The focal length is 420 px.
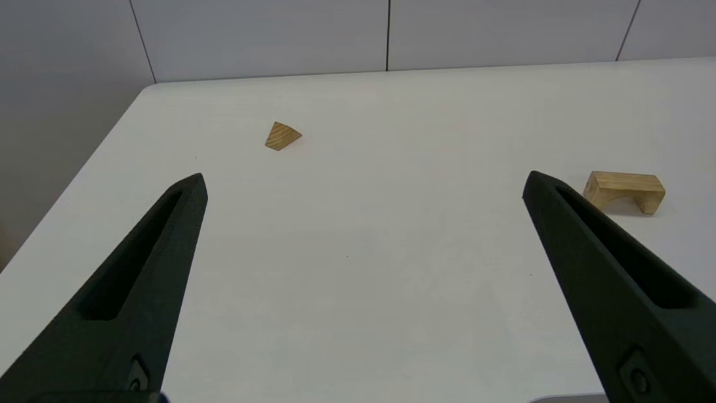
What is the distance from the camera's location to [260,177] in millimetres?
486

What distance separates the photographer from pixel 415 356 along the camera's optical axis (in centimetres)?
31.3

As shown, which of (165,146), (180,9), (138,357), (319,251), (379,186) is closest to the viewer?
(138,357)

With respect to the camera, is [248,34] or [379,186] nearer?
[379,186]

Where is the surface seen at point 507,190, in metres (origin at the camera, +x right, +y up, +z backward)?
(0.162, 0.012, -0.467)

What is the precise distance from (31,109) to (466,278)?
0.803 metres

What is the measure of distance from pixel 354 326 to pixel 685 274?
0.955 feet

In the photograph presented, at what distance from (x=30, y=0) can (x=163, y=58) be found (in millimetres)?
200

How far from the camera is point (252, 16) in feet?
2.143

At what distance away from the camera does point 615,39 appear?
0.717m

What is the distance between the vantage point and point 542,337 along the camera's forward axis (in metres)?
0.325

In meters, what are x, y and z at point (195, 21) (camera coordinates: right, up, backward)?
(-0.256, 0.283, -0.652)

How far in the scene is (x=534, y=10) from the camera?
0.677m

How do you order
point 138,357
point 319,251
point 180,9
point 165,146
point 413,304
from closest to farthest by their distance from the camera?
point 138,357, point 413,304, point 319,251, point 165,146, point 180,9

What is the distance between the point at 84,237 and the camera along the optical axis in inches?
16.11

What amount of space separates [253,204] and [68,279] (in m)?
0.182

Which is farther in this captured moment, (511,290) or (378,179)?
(378,179)

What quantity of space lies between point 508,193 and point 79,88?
716 mm

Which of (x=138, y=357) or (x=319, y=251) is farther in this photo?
(x=319, y=251)

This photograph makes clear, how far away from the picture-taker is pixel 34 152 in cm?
78.9

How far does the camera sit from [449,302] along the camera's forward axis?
13.78 inches

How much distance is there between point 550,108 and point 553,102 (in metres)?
0.022

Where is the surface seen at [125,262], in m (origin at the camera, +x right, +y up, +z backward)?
(-0.046, -0.012, -0.081)
